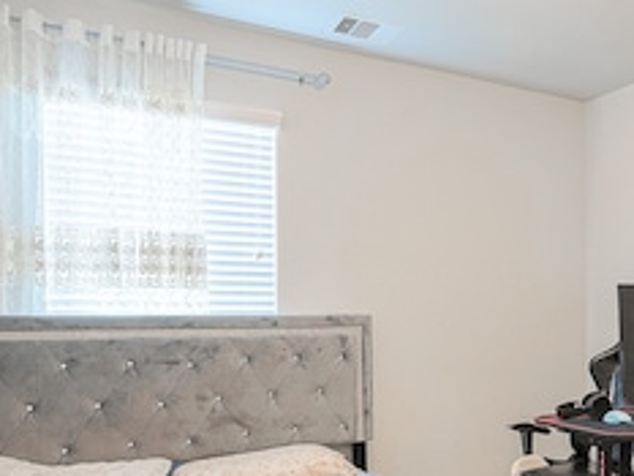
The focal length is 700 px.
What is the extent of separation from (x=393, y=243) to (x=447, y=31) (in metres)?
1.10

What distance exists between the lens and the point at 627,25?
3.14 metres

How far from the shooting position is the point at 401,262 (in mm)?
3828

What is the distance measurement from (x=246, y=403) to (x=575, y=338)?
2058mm

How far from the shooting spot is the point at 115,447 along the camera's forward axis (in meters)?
3.14

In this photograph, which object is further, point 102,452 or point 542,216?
point 542,216

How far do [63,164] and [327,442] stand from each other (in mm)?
1612

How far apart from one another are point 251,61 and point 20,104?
3.16ft

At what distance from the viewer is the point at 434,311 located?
3866 millimetres

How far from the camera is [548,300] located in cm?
409

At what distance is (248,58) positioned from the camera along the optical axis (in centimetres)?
369

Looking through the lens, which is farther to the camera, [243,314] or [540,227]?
[540,227]

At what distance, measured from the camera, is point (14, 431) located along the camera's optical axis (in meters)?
3.06

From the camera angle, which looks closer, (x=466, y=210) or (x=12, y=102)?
(x=12, y=102)

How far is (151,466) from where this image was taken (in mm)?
2921

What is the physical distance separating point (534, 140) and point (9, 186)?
262 cm

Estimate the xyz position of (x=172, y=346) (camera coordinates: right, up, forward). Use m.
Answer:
(-0.56, -0.48, 3.28)

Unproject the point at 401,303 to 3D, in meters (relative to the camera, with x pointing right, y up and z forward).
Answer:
(0.47, -0.35, 3.81)

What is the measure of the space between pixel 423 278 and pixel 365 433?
0.90 meters

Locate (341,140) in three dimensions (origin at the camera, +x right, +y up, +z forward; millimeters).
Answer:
(165, 488, 3806)

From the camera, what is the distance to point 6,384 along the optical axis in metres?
3.09
